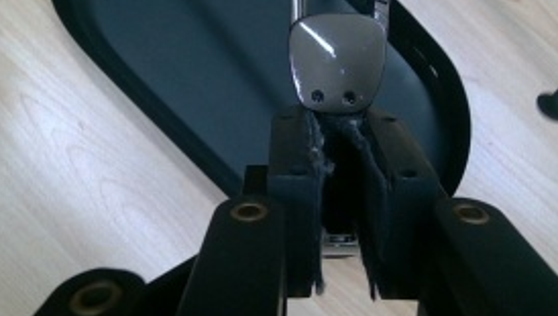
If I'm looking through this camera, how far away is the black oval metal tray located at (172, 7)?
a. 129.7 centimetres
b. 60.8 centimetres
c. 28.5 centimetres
c
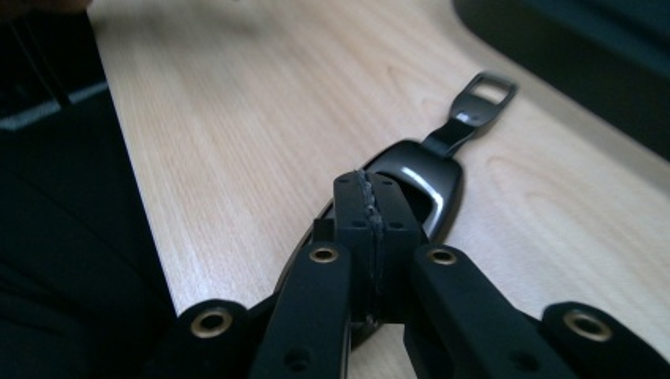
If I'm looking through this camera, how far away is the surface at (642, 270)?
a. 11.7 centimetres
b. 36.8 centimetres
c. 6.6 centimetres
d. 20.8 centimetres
a
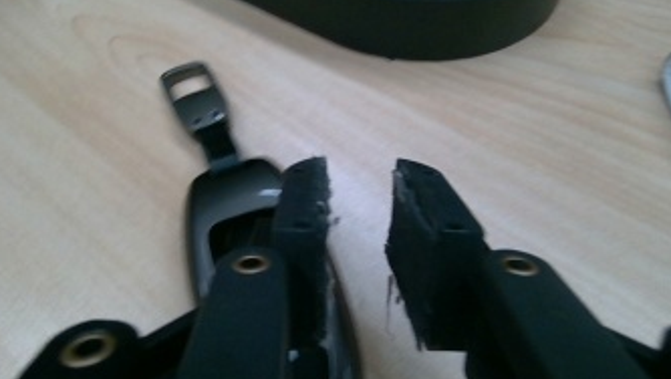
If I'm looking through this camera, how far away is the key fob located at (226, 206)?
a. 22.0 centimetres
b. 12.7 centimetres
b
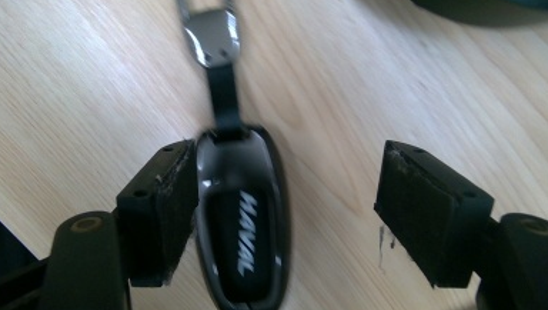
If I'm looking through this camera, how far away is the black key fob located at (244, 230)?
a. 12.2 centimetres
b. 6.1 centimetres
a
